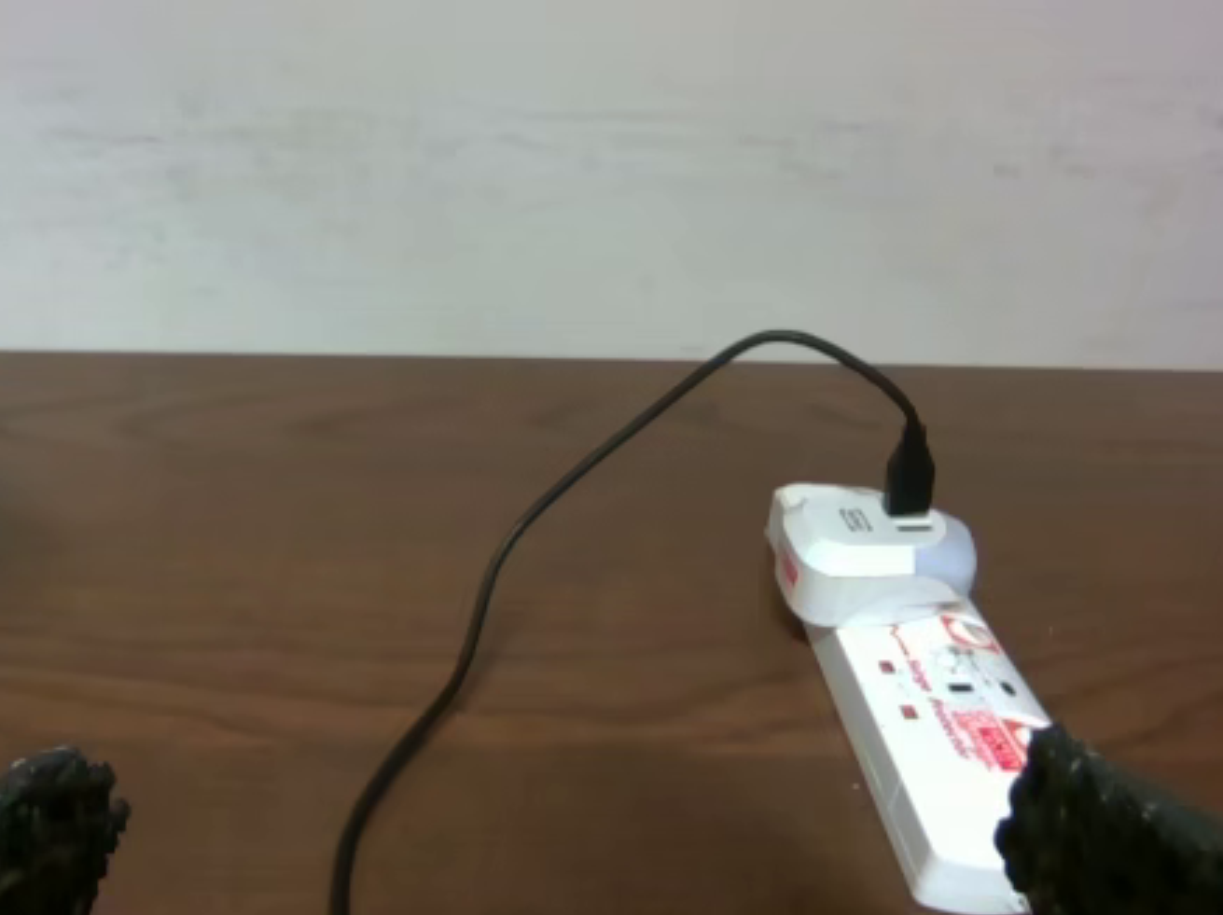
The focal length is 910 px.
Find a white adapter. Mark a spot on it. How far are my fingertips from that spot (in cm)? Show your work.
Where the fingertips would meet: at (535, 832), depth ≈ 9.5 cm
White adapter: at (941, 712), depth ≈ 29.2 cm
Ahead = object depth - fingertip depth = 29.2 - 9.5 = 19.7 cm
Right of the fingertips ≈ 13.1 cm
Down from the fingertips ≈ 3.4 cm
Distance = √(ahead² + right² + down²) = √(19.7² + 13.1² + 3.4²) = 23.9 cm
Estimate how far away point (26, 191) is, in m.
0.561
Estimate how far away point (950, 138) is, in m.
0.548
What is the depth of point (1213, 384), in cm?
57.6
